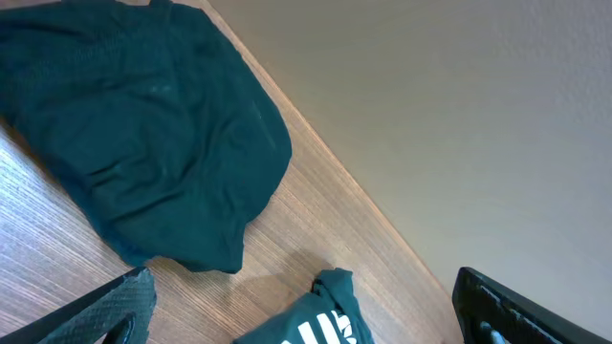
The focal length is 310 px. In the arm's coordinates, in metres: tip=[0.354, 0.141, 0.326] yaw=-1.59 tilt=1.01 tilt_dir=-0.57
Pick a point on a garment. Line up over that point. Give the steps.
Garment: at (139, 108)
Where the gripper would land: (107, 283)
Offset right in the image ≈ -0.022 m, ignoring height (the point only appears right of the landing spot because of the viewpoint)
Offset up in the image ≈ 0.163 m
Image right, in the arm's axes = (cos(yaw), sin(yaw)) = (cos(-1.59), sin(-1.59)) = (-0.019, -1.000)
Image up, in the arm's axes = (-sin(yaw), cos(yaw)) = (1.000, -0.019)
Move = offset right · image right + offset up · image up = -0.022 · (-0.019, -1.000) + 0.163 · (1.000, -0.019) = (0.163, 0.019) m
New position = tip + move = (0.354, 0.141) + (0.163, 0.019) = (0.517, 0.160) m
Distance to move = √(0.163² + 0.019²) = 0.164 m
Lined up already (within 0.02 m)? 0.164 ≥ 0.02, so no
